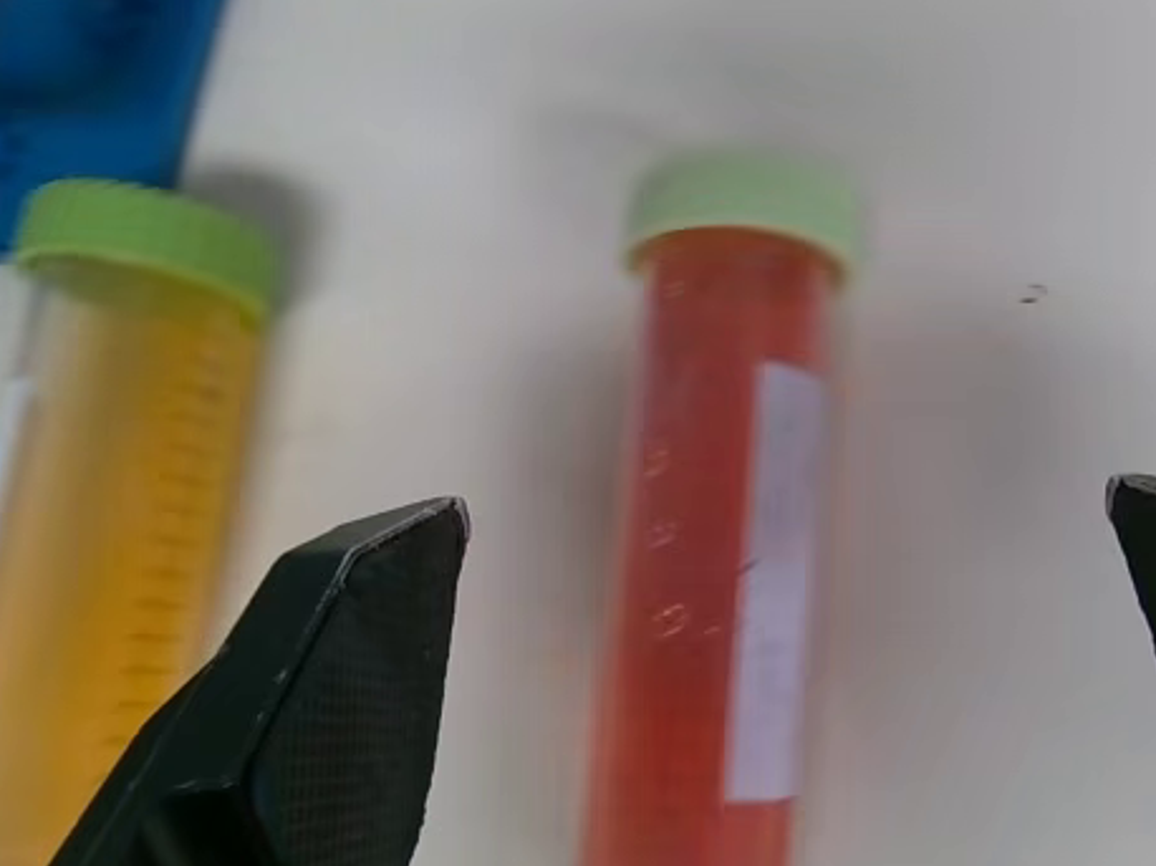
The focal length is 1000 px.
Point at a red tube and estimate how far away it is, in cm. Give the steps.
Pixel: (713, 602)
Endpoints: (619, 538), (814, 560)
Size in pixels = sqrt((814 - 619)^2 + (560 - 538)^2) = 196 px
Real size: about 2.7 cm
Distance from the camera = focal length * real size / size in pixels = 1000 * 2.7 / 196 = 13.8 cm
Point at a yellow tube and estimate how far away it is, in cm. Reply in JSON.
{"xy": [107, 551], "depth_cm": 14.1}
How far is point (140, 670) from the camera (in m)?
0.143
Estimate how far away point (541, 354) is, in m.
0.161
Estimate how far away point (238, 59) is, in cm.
17.7
